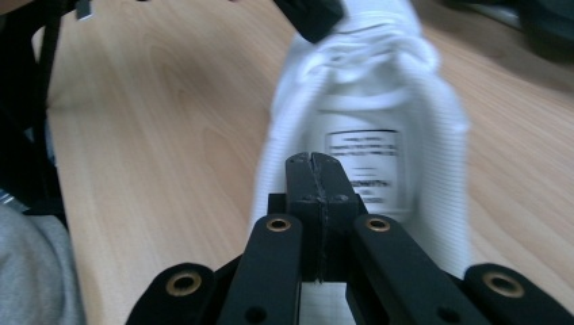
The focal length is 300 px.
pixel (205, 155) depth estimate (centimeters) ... 23
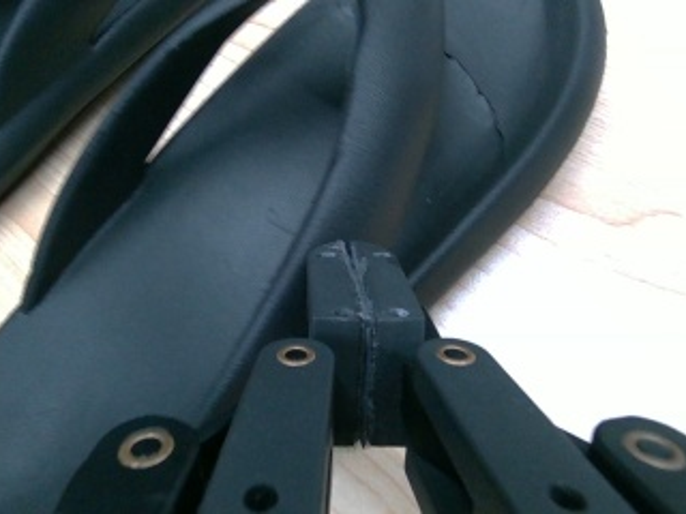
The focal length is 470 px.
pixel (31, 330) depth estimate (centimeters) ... 17
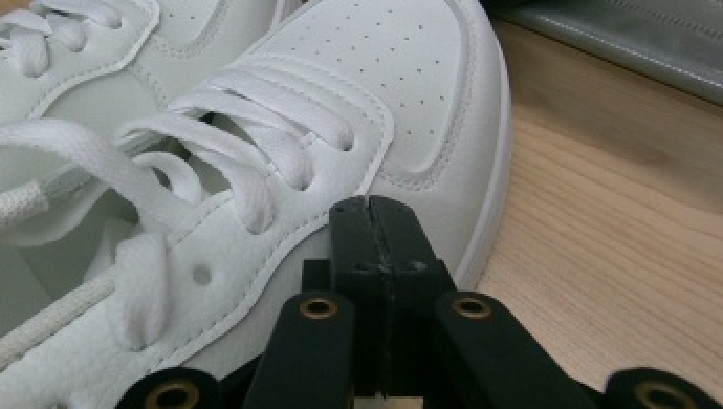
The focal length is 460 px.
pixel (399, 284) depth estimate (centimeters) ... 8
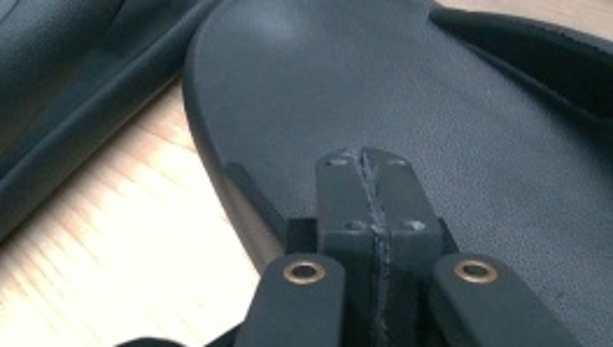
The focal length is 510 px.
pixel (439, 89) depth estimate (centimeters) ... 17
